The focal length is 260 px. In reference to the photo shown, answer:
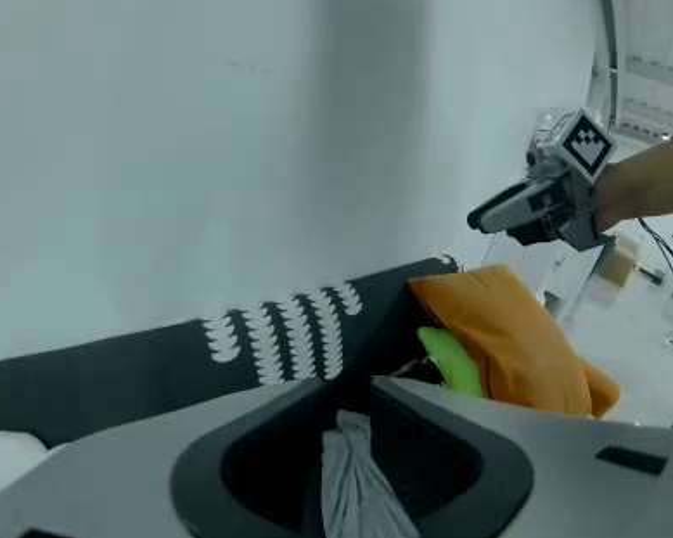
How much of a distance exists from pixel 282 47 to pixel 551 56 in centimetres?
124.3

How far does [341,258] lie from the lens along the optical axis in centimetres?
54.6

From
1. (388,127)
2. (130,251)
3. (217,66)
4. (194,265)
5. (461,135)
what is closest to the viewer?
(217,66)

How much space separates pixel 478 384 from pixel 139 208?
72.6 cm

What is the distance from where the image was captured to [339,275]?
0.571 m

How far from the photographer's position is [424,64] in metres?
0.420

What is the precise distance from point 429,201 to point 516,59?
1.947 ft

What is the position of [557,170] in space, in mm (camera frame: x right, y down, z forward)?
(251, -108, 230)

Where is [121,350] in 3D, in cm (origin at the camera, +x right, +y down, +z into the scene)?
(-31.6, 12.5, 32.0)

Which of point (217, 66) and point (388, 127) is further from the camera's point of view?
point (388, 127)

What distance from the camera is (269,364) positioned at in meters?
0.446

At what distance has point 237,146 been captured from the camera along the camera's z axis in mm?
319

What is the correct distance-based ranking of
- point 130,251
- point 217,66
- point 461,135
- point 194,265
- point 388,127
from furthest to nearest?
point 461,135
point 388,127
point 194,265
point 130,251
point 217,66

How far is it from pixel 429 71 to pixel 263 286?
21.28 inches

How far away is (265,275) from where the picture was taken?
1.484 feet

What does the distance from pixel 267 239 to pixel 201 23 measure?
1.043 feet

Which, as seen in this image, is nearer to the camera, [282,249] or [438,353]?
[282,249]

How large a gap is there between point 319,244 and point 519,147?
3.134 ft

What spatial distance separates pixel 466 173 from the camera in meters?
0.689

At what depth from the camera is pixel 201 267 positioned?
374 mm

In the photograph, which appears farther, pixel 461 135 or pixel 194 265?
pixel 461 135

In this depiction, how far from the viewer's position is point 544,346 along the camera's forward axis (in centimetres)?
51.9

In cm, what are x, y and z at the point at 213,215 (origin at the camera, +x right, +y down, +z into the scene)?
(-17.5, -7.5, 34.8)
